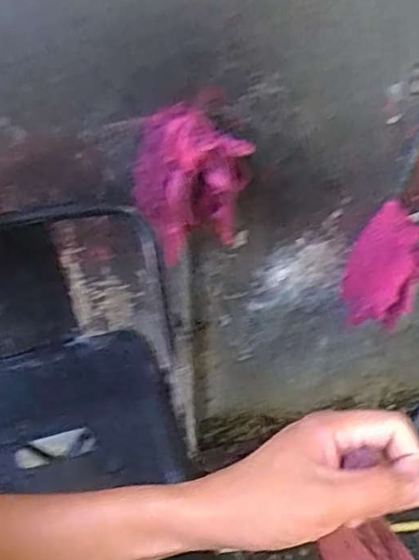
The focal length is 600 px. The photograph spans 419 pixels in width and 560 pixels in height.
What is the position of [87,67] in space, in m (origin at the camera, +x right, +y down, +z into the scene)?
(-0.145, -0.247, 0.726)

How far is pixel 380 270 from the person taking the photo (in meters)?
0.988

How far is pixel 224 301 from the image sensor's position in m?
1.075

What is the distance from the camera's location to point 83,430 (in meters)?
0.725

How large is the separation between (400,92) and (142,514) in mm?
706

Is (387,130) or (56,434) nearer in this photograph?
(56,434)

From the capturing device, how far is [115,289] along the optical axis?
98.8cm

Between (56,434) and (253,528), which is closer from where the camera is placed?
(253,528)

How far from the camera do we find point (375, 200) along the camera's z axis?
3.236 ft

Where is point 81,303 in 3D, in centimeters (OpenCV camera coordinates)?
(-21.5, 4.0, 99.5)

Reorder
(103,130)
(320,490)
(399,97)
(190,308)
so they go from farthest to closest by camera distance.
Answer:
(190,308)
(399,97)
(103,130)
(320,490)

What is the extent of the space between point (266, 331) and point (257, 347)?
4.8 cm

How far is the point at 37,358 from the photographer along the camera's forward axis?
77.2 cm

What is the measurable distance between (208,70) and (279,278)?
40.9 cm

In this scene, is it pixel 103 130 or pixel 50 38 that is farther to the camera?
pixel 103 130

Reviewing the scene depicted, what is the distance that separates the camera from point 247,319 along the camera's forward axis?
1.125 metres

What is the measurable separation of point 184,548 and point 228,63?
59.4cm

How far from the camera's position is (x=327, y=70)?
0.814 meters

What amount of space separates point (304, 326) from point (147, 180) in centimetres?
53.1

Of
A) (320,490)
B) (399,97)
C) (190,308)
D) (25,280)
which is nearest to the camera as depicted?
(320,490)

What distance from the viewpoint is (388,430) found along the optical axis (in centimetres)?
34.1

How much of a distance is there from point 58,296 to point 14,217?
11.9 cm

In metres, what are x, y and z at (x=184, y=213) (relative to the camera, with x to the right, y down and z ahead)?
(-0.035, -0.086, 0.819)
